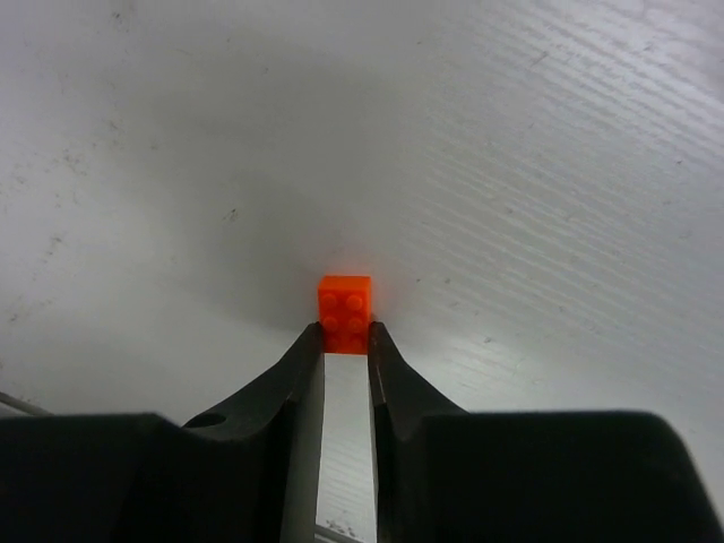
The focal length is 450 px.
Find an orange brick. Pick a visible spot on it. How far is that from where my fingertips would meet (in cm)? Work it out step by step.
Where the fingertips would meet: pixel (348, 332), depth ≈ 14.9 cm
Orange brick: pixel (345, 296), depth ≈ 13.9 cm
Ahead = object depth − fingertip depth = 13.9 − 14.9 = -1.0 cm
Right of the fingertips ≈ -0.1 cm
Down from the fingertips ≈ -1.2 cm
Straight-line distance = √(ahead² + right² + down²) = √((-1.0)² + (-0.1)² + (-1.2)²) = 1.6 cm
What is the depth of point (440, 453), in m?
0.033
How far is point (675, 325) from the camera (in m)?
0.139
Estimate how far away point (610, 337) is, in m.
0.143
